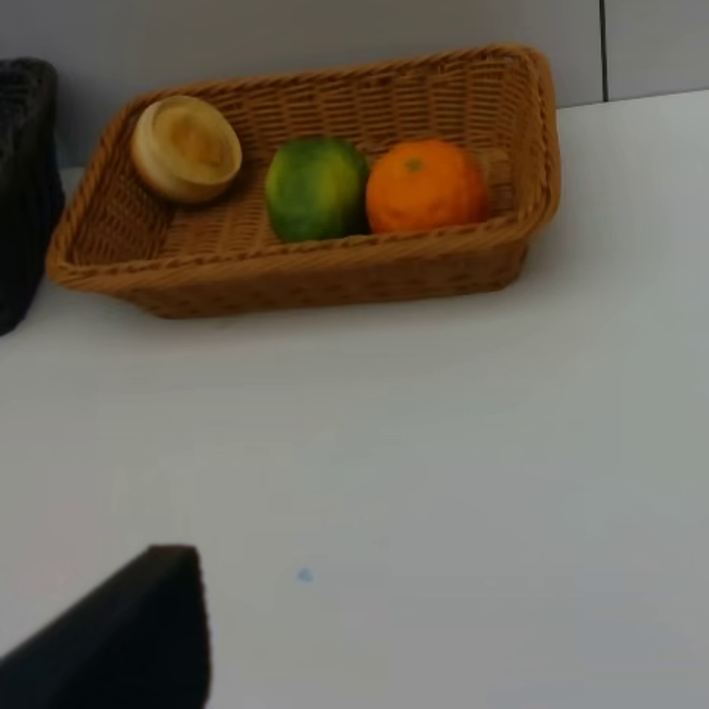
For grasp planning purposes, which is wider in reality, the orange near <428, 184> or the tan basket near <177, 260>?
Answer: tan basket
Is the green fruit near <315, 175> positioned on the right or on the left of the tan basket near <177, 260>, as seen in the image?
Answer: right
Look at the tan basket near <177, 260>: is the orange near <428, 184> to its left or its right in the photo?
Answer: right
